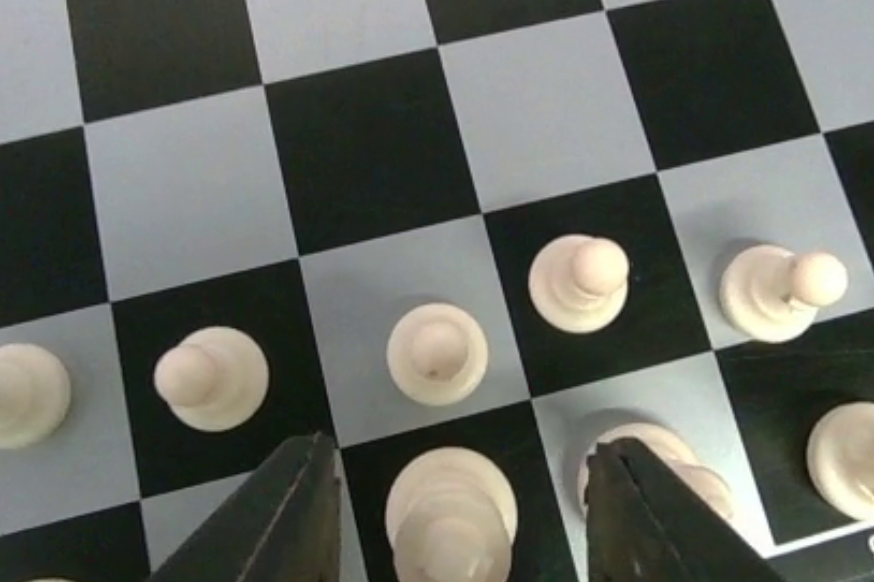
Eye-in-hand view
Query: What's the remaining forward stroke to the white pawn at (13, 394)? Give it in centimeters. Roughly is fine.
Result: Approx. 3 cm.
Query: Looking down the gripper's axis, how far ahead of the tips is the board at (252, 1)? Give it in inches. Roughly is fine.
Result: 3 in along the approach axis.
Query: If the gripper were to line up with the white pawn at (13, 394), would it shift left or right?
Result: Left, judging by the image.
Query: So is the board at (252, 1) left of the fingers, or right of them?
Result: Looks like left.
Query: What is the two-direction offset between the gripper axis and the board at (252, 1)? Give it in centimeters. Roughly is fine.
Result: It's 4 cm to the left and 4 cm up.
